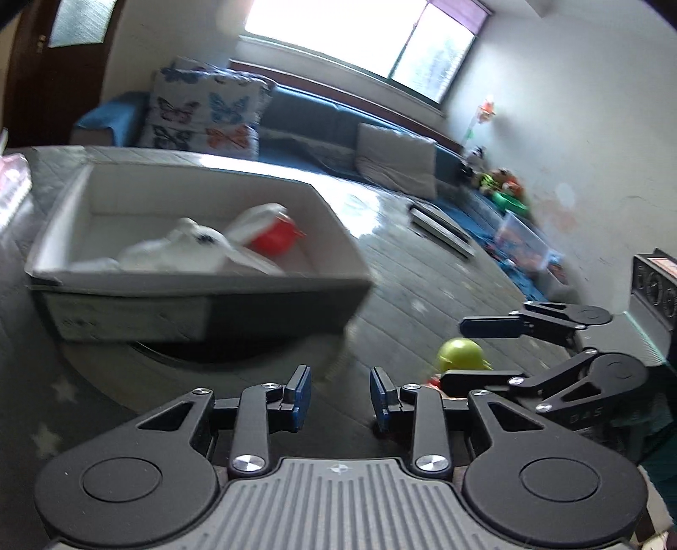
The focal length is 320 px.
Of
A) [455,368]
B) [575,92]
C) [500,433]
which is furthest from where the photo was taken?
[575,92]

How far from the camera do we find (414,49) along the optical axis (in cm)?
218.1

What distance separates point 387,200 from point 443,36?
2827mm

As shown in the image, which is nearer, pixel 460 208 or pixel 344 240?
pixel 344 240

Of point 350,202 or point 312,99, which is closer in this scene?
point 350,202

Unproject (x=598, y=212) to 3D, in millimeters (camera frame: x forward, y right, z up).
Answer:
(1447, 1641, 542)

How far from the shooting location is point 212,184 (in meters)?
0.322

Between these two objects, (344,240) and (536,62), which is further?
(536,62)

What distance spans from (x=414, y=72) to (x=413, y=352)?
3.046 m

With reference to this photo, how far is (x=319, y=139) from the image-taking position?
178.0 centimetres

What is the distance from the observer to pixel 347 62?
2.124 metres

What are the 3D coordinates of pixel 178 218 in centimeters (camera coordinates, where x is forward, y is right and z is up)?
(32.9, -19.3, 9.4)

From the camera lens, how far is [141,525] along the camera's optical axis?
3.7 cm

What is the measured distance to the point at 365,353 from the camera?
30.0 centimetres

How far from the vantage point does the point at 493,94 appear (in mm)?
2082

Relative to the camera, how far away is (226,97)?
4.045 feet

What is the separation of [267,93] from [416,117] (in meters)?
1.724

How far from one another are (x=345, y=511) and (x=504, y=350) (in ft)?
1.412

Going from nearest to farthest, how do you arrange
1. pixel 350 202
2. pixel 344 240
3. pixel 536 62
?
pixel 344 240 → pixel 350 202 → pixel 536 62

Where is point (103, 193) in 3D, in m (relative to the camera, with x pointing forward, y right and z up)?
(0.256, -0.260, 0.114)

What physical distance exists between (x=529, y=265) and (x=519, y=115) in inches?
50.94

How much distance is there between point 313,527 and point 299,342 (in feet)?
0.780

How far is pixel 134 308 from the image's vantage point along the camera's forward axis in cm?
16.8
